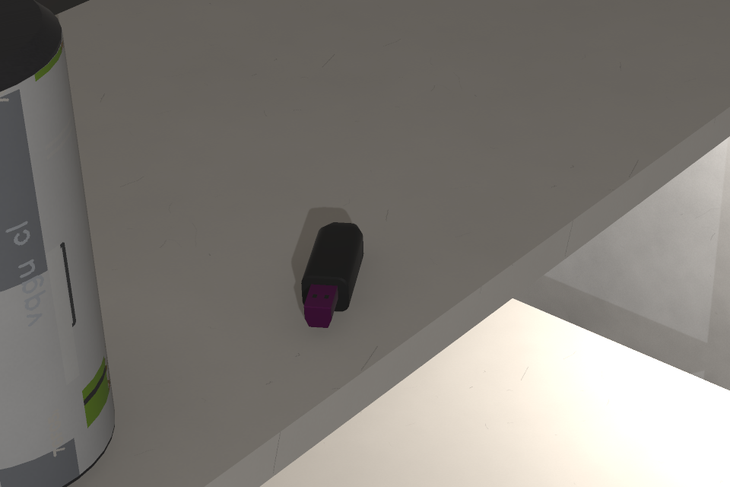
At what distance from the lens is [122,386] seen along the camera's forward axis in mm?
462

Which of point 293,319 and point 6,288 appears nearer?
point 6,288

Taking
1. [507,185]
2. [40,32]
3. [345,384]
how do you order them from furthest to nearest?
[507,185], [345,384], [40,32]

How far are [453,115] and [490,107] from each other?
0.015m

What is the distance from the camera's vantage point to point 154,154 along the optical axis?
1.889 feet

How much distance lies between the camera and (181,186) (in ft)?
1.825

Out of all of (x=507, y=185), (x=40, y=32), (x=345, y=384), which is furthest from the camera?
(x=507, y=185)

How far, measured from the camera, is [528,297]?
44.63 inches

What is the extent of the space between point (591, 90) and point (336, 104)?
95 mm

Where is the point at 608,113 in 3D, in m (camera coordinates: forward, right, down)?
(0.592, 0.088, -0.047)

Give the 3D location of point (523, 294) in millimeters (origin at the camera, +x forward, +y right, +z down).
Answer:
(1135, 110, 35)

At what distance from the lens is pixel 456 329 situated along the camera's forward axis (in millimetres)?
497

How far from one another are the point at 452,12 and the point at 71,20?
15.7 centimetres

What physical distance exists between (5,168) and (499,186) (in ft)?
0.727

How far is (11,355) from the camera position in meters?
0.391

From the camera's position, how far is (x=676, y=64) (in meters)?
0.625

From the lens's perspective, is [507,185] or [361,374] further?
[507,185]

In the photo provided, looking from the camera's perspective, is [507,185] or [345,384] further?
[507,185]

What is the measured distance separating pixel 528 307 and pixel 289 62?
1.008 feet

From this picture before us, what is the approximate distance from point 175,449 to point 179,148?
16.8 cm

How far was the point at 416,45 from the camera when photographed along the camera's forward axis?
64.6cm

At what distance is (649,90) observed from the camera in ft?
1.992

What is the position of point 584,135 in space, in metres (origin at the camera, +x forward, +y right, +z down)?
(0.579, 0.078, -0.038)
